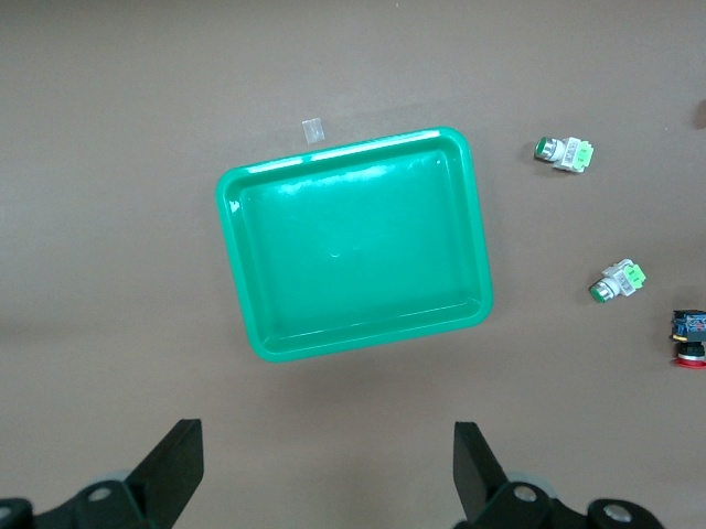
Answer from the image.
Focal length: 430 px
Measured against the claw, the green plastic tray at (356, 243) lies right.
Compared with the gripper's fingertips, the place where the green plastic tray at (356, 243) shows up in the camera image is higher.
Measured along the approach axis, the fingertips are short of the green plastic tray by 44.0 centimetres.
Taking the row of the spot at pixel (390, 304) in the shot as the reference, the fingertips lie below it.
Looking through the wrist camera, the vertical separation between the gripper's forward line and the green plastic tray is 6.1 centimetres up.
